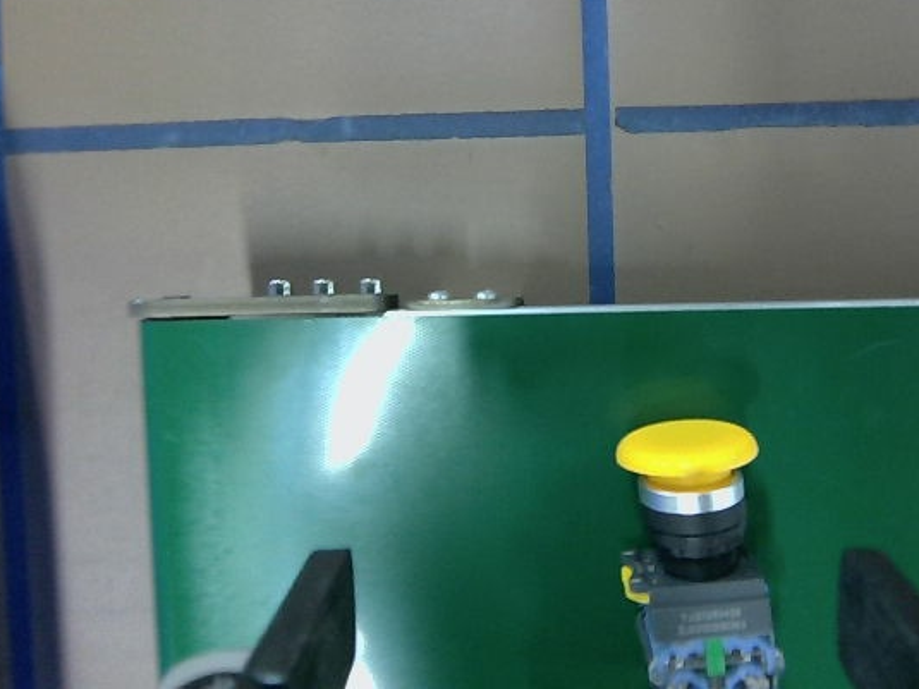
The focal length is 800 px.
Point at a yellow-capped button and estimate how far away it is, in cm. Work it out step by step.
Position in the image: (684, 456)
Edge pixels: (615, 455), (754, 455)
Size in pixels = 754 - 615 = 139 px
True size ≈ 4.1 cm
Distance = focal length · true size / size in pixels = 800 · 4.1 / 139 = 23.6 cm
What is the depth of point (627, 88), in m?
0.310
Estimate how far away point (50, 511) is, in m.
0.319
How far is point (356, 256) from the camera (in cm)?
31.4
